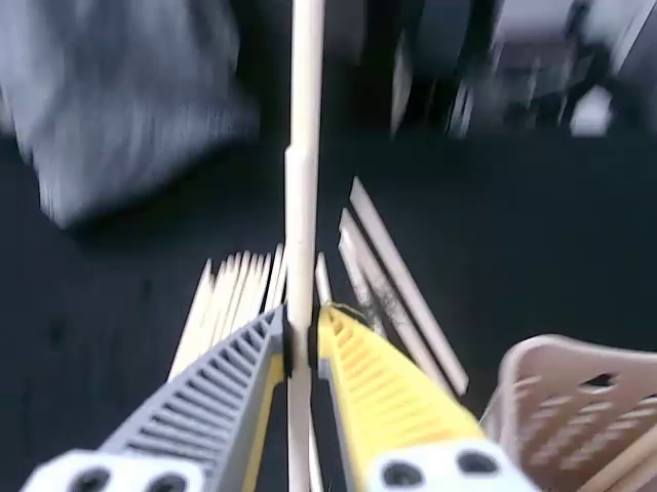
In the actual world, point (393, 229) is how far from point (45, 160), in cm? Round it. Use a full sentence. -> As the crow flies, point (393, 229) to point (45, 160) is 32 cm.
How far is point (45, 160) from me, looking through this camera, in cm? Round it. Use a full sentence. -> The camera sees point (45, 160) at a depth of 43 cm.
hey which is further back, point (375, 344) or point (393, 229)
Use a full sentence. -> Comparing how far point (375, 344) and point (393, 229) are from the camera, the farther is point (393, 229).
